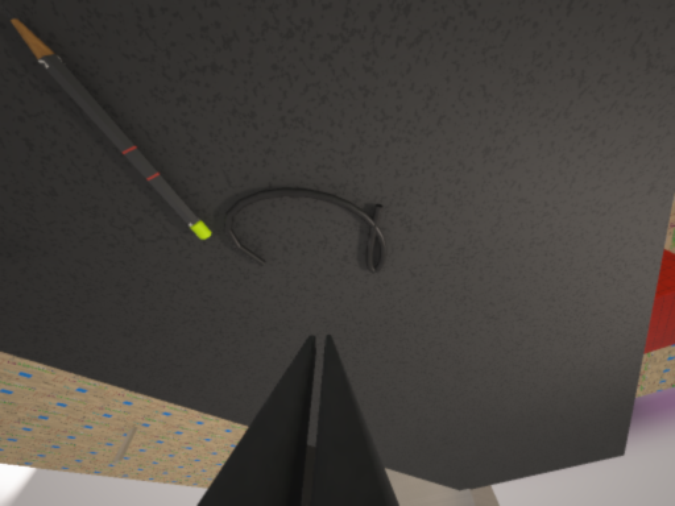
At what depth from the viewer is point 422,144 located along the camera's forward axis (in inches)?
6.03

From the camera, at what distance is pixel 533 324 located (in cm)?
28.8

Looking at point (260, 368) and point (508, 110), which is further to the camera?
point (260, 368)

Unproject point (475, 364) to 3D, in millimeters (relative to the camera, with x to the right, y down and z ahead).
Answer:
(194, 157, 336)

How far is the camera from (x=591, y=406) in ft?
1.589

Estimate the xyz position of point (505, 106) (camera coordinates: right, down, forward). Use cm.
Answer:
(10.1, -8.9, 14.4)

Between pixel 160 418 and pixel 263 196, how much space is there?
2.875 m

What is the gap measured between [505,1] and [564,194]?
0.139 m

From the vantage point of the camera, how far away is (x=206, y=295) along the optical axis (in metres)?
0.216

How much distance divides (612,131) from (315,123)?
0.196 meters

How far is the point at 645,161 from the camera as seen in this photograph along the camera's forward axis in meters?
0.173

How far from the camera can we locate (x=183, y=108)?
0.131m

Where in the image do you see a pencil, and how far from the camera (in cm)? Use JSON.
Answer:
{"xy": [107, 125], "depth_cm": 12.6}

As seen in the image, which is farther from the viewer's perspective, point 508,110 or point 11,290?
point 11,290

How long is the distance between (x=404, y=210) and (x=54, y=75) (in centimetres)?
20.3

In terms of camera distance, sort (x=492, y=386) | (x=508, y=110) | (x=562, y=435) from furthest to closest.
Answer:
(x=562, y=435), (x=492, y=386), (x=508, y=110)

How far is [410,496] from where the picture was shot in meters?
1.048

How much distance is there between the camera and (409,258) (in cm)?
21.0
